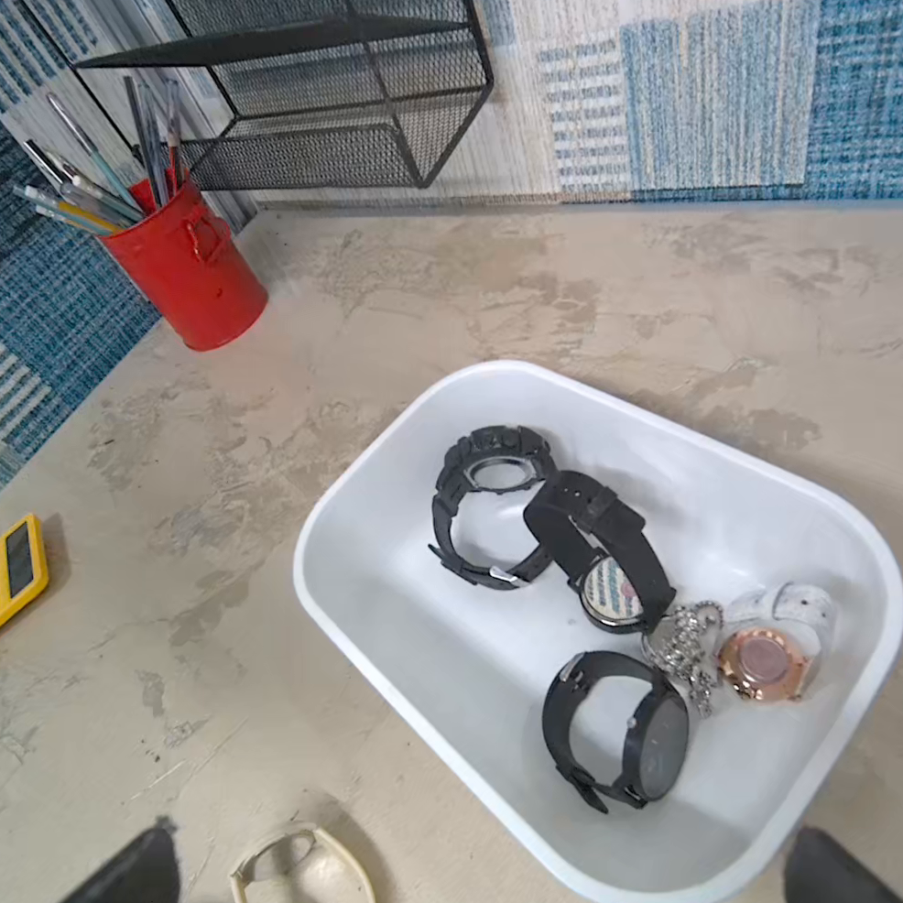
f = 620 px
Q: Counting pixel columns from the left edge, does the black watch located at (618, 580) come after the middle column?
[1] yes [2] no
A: [1] yes
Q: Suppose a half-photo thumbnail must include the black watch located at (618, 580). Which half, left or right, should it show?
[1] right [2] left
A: [1] right
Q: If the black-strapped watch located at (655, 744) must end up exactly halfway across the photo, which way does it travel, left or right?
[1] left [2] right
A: [1] left
